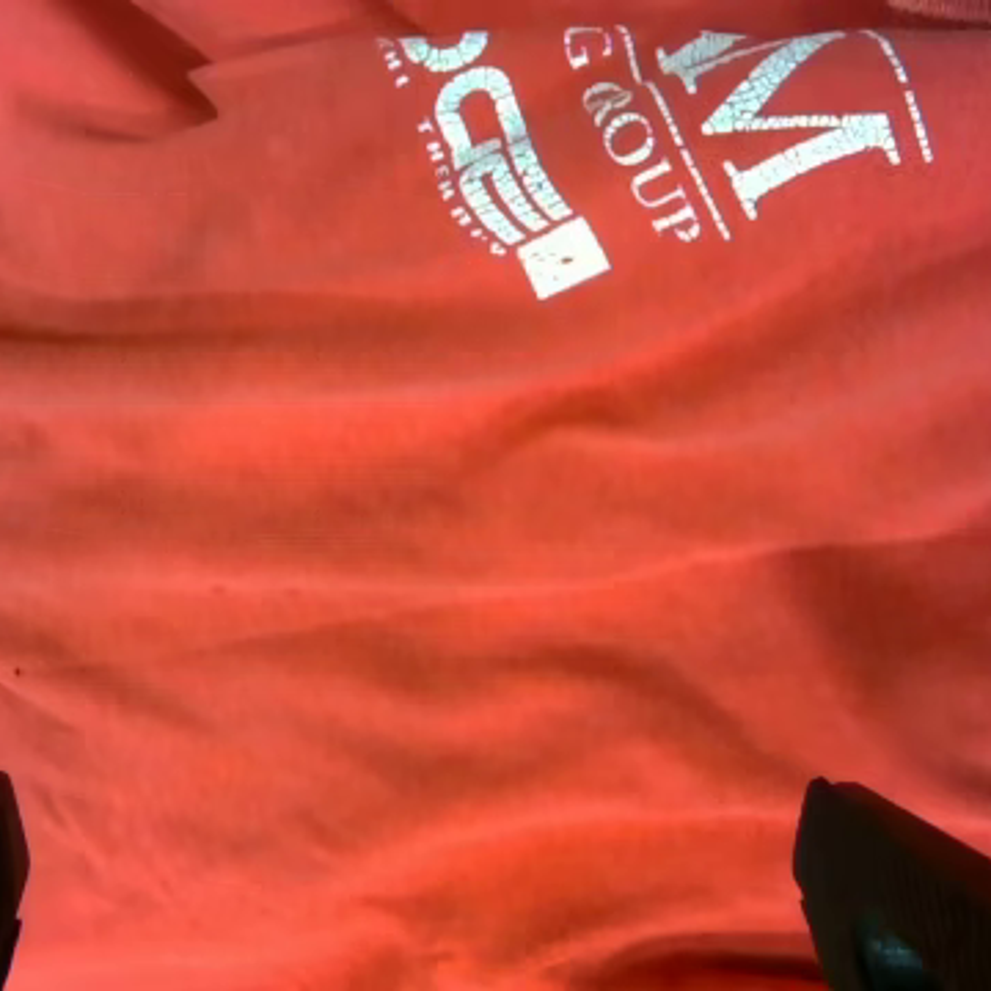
Prompt: The red T-shirt at (428, 452): nearer than 7 inches to the end effector's fingertips?
Response: Yes

